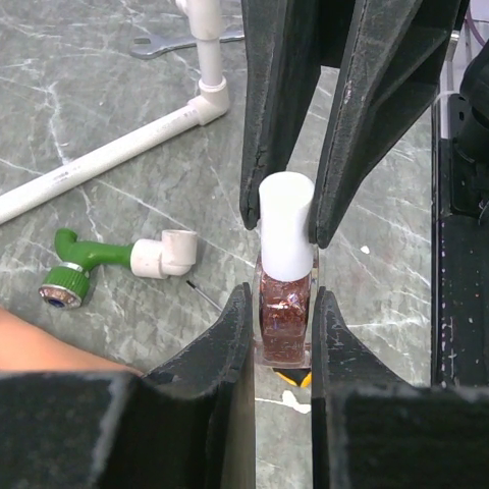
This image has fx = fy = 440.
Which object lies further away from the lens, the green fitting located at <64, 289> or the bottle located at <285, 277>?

the green fitting

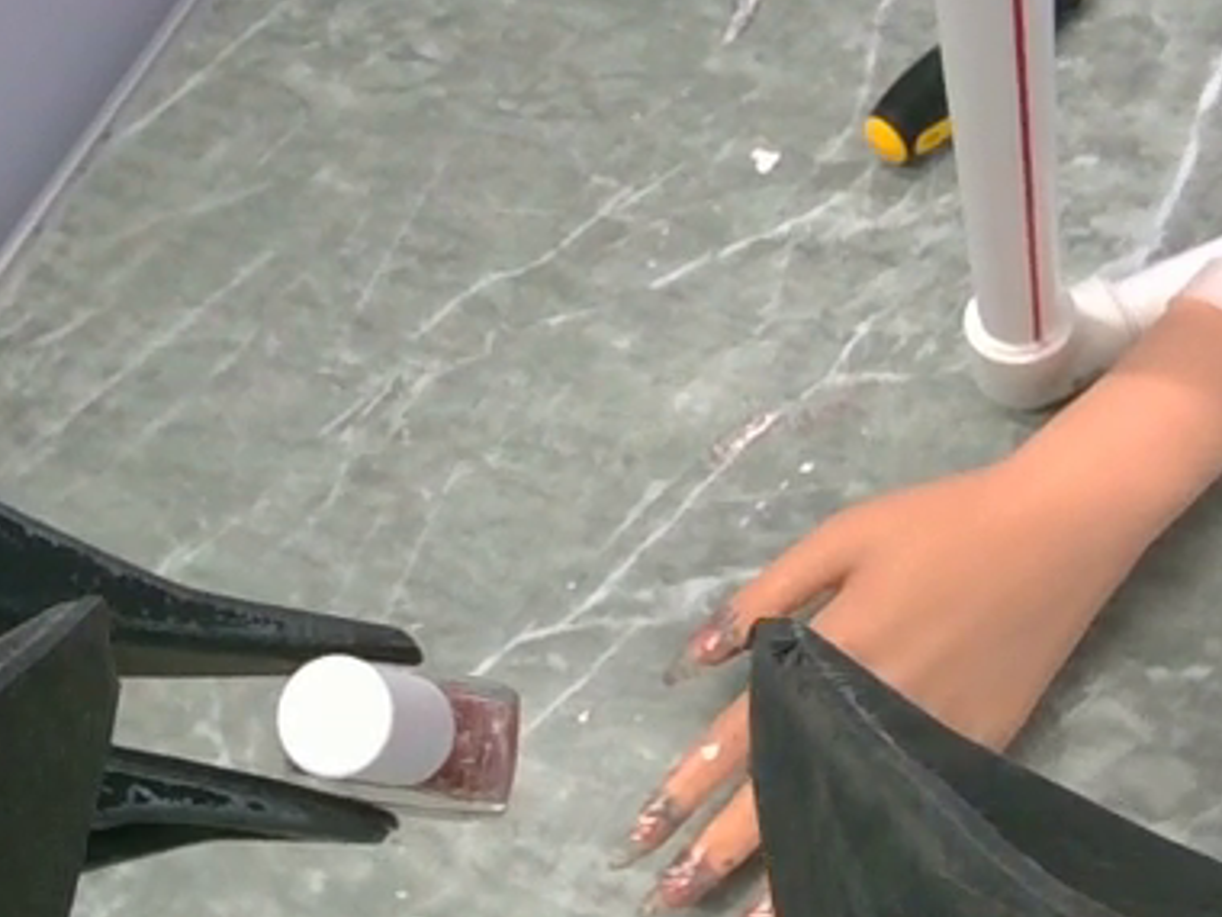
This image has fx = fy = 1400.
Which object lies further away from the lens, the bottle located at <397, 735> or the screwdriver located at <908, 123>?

the screwdriver

